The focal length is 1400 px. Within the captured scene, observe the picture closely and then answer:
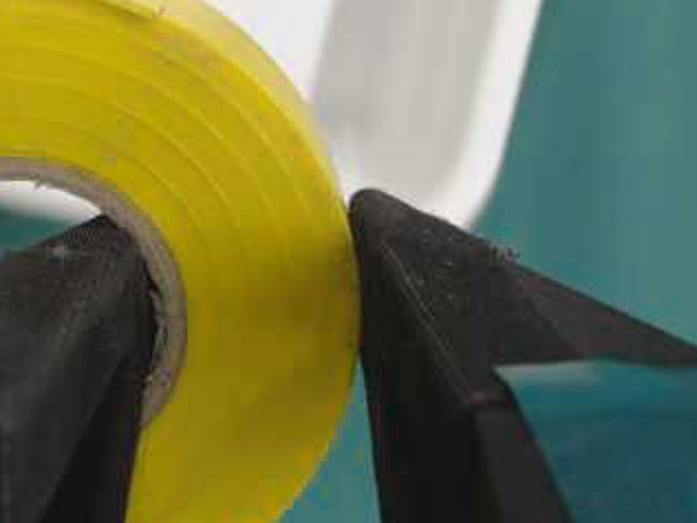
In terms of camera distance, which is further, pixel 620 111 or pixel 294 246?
pixel 620 111

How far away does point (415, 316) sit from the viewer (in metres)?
0.113

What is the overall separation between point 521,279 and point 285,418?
1.41 inches

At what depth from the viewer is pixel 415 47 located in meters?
0.335

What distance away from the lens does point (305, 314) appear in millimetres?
143

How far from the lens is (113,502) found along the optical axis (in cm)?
13.2

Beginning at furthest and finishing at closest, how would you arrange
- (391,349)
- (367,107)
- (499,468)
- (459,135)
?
(367,107), (459,135), (391,349), (499,468)

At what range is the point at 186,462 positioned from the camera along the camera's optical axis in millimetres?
148

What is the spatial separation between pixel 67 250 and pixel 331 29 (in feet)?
0.684

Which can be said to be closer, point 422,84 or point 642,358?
point 642,358

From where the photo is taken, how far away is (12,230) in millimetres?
337

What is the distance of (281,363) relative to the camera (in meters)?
0.145

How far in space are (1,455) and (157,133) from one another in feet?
0.175

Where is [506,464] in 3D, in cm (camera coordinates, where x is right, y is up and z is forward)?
(0.9, -1.2, 8.5)

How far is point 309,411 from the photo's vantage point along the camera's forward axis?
147 millimetres

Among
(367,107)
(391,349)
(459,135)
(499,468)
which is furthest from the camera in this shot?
(367,107)

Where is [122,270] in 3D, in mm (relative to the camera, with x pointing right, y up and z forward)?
(-21, -1, 133)

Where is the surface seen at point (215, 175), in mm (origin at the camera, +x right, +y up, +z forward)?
(-13, 8, 136)

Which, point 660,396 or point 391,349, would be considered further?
point 391,349

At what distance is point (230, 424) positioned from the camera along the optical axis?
14.7 centimetres

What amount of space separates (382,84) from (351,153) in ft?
0.060
